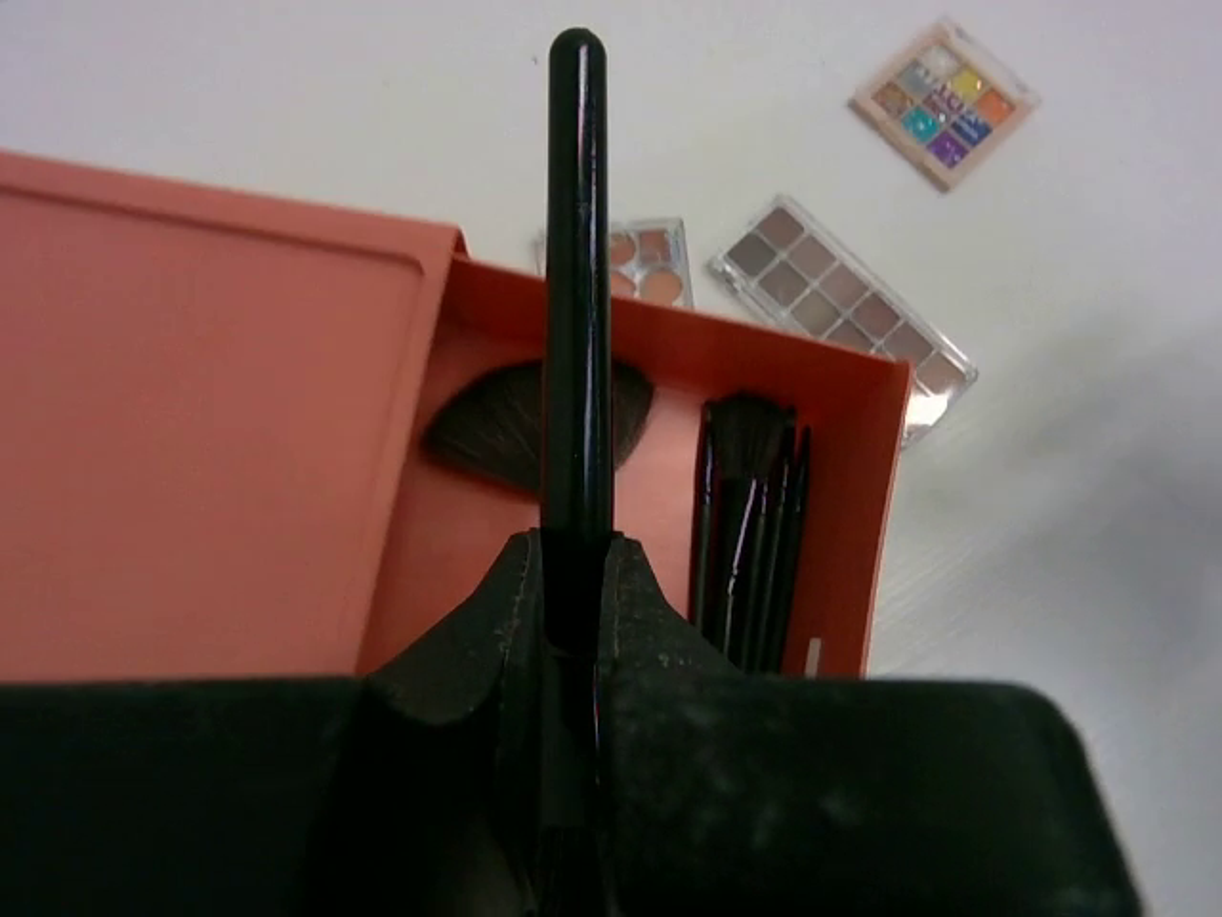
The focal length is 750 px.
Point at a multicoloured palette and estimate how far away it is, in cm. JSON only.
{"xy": [944, 104], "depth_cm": 38.8}
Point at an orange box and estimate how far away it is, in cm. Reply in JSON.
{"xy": [231, 363], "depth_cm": 19.5}
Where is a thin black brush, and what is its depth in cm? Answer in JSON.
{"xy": [795, 501], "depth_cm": 26.4}
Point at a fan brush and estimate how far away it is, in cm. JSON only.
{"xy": [485, 434], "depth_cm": 24.9}
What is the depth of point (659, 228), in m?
0.361
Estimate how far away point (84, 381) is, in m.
0.192
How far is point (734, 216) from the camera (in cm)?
36.9
